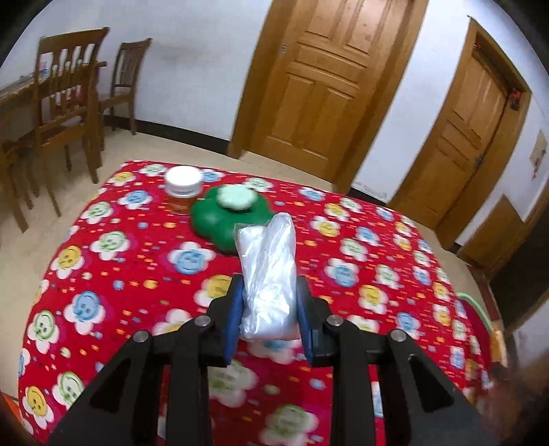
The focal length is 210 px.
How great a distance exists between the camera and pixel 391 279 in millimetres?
237

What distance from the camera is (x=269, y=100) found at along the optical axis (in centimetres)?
143.9

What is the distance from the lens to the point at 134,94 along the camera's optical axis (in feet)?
4.119

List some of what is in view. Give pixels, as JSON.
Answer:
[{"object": "crumpled clear plastic bag", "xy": [269, 271]}]

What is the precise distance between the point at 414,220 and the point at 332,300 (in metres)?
2.132

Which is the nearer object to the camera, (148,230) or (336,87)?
(148,230)

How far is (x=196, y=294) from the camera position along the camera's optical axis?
160 millimetres

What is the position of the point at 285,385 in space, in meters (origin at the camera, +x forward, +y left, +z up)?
(0.122, -0.010, -0.115)

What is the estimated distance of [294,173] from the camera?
165.7 centimetres

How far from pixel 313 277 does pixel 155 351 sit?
0.559 ft

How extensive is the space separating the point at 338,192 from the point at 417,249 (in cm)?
132.2

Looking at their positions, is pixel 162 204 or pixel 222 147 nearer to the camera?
pixel 162 204

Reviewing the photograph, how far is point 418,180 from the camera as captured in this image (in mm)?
1547

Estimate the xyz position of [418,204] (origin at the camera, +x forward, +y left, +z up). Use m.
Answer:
(1.688, -1.417, 0.221)

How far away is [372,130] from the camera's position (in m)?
1.226

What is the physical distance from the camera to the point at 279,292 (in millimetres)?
104
